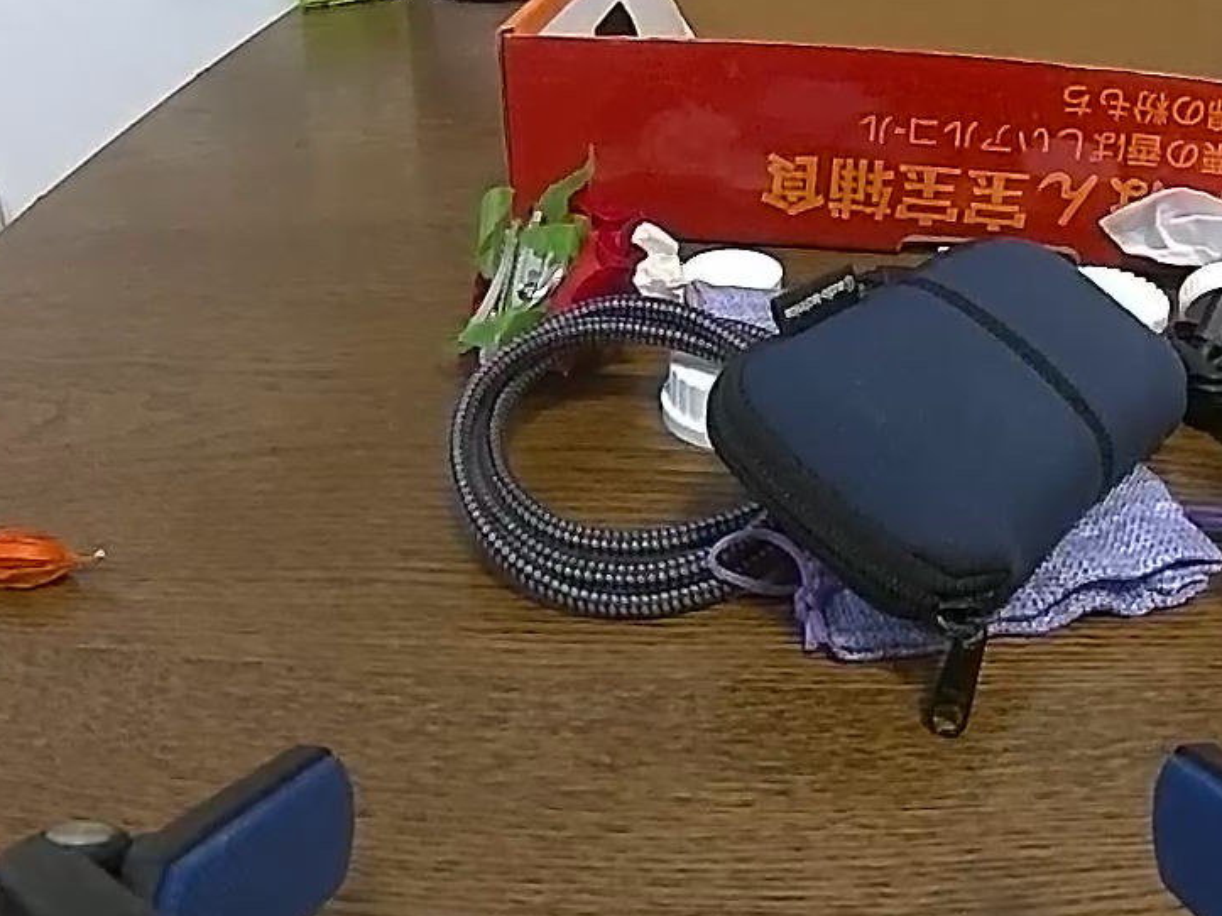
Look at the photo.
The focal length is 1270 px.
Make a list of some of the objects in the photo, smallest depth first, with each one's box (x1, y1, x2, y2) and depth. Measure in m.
navy blue zipper case: [708, 240, 1187, 735], 0.250 m
black braided hose: [450, 294, 772, 620], 0.268 m

